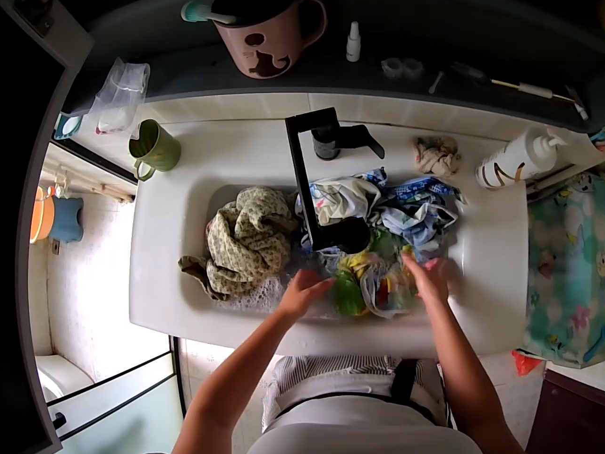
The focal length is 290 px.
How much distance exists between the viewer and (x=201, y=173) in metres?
0.59

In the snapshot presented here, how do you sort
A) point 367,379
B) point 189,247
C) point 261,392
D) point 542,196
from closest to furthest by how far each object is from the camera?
point 367,379
point 261,392
point 189,247
point 542,196

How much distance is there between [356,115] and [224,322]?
1.653 ft

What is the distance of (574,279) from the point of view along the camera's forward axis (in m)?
0.52

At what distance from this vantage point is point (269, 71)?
0.29 metres

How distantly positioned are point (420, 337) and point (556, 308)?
50.4 centimetres

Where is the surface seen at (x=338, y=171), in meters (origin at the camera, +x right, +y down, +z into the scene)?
(0.070, -0.108, 0.557)

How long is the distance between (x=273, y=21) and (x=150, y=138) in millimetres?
451

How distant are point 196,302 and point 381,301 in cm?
39.1

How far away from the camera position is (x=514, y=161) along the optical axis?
0.38 m

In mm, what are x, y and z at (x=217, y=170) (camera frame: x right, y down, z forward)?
(-182, -116, 591)

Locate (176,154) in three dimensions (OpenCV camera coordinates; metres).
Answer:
(-0.291, -0.155, 0.598)

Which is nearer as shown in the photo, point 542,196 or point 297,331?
point 297,331

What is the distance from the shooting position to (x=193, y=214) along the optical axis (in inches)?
23.43

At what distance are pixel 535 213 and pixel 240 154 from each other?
3.003 ft

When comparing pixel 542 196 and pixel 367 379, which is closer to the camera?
pixel 367 379

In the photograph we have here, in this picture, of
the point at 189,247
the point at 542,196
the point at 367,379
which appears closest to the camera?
the point at 367,379

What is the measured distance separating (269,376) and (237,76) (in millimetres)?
518

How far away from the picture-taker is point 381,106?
48.3 centimetres

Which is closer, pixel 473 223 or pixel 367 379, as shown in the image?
pixel 367 379

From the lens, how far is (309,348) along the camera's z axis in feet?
1.74

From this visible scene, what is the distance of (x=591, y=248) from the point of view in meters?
0.47

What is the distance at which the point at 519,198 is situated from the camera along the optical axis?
493 millimetres
